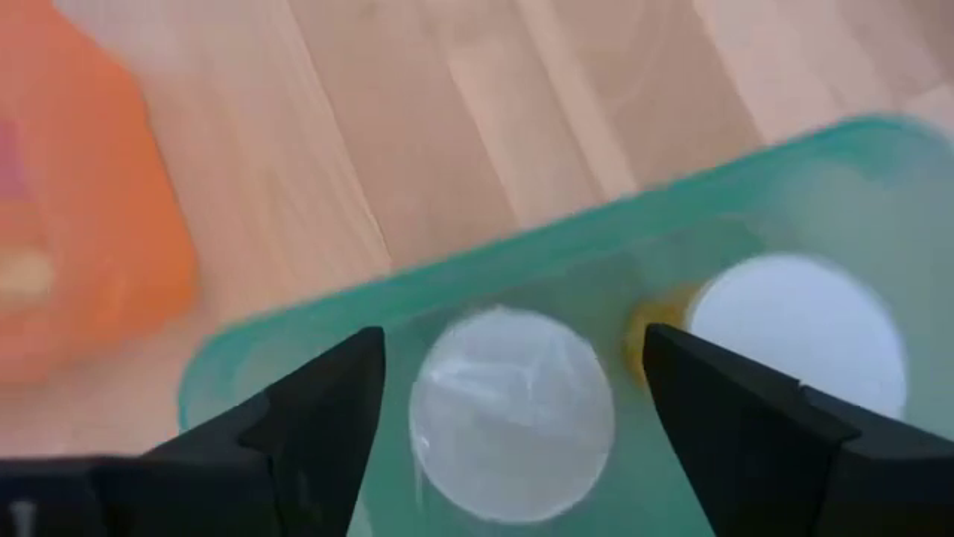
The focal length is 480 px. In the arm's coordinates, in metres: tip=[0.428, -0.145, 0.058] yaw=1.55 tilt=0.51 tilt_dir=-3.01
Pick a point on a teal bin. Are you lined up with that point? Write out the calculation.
Teal bin: at (446, 272)
Going straight down, the gripper lands at: (522, 352)
Error right in the image: about -0.027 m
Error up in the image: about 0.026 m
Image right, in the arm's axes = (cos(yaw), sin(yaw)) = (cos(1.55), sin(1.55)) = (0.021, 1.000)
Image up, in the arm's axes = (-sin(yaw), cos(yaw)) = (-1.000, 0.021)
Move = error right * image right + error up * image up = -0.027 * (0.021, 1.000) + 0.026 * (-1.000, 0.021) = (-0.027, -0.026) m
Target = tip + move = (0.428, -0.145) + (-0.027, -0.026) = (0.401, -0.171) m
Distance to move = sqrt((-0.027)^2 + (-0.026)^2) = 0.037 m
Lined up (within 0.02 m)? 0.037 >= 0.02, so no
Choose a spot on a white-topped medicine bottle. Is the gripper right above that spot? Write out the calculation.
White-topped medicine bottle: at (512, 418)
Going straight down, the gripper lands at: (522, 352)
Error right in the image: about -0.003 m
Error up in the image: about -0.014 m
Image right, in the arm's axes = (cos(yaw), sin(yaw)) = (cos(1.55), sin(1.55)) = (0.021, 1.000)
Image up, in the arm's axes = (-sin(yaw), cos(yaw)) = (-1.000, 0.021)
Move = error right * image right + error up * image up = -0.003 * (0.021, 1.000) + (-0.014) * (-1.000, 0.021) = (0.014, -0.003) m
Target = tip + move = (0.428, -0.145) + (0.014, -0.003) = (0.442, -0.148) m
Distance to move = sqrt(0.014^2 + (-0.003)^2) = 0.014 m
Lined up (within 0.02 m)? 0.014 < 0.02, so yes
